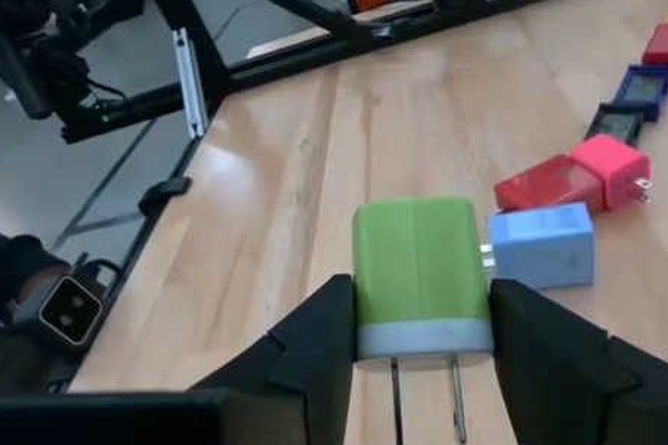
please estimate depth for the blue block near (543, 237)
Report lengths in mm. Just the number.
261
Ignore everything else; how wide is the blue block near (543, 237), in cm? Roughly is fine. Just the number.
5
